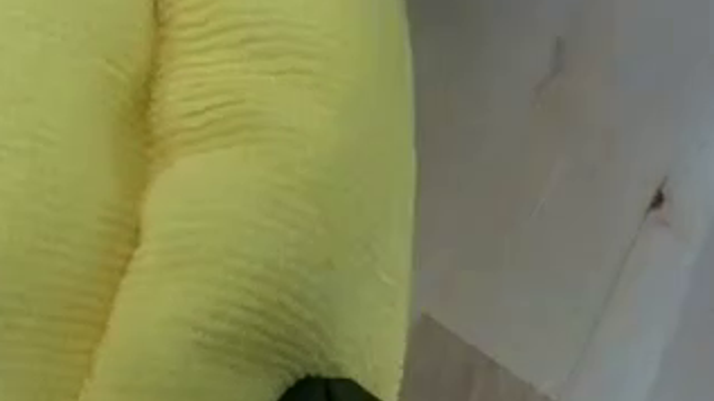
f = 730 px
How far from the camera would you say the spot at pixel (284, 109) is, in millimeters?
About 104 millimetres
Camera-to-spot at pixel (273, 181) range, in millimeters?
About 100 millimetres
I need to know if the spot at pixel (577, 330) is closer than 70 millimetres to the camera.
Nope
